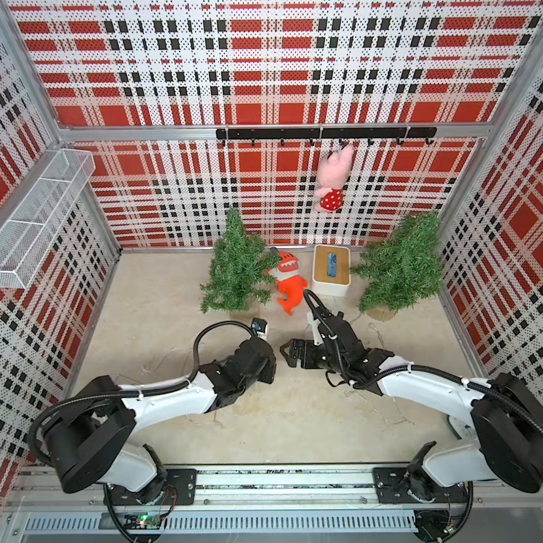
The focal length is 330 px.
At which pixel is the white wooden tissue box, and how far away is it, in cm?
(331, 276), 108.9 cm
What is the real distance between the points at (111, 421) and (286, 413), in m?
0.518
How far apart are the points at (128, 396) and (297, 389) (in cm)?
53.9
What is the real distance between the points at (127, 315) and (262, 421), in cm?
54.7
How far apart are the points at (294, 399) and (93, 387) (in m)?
0.554
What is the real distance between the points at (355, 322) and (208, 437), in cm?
54.2
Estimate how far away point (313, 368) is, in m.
0.772
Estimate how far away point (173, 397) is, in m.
0.524
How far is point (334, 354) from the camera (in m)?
0.690
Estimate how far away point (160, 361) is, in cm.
95.5
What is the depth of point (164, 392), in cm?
52.0
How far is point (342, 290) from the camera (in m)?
1.084
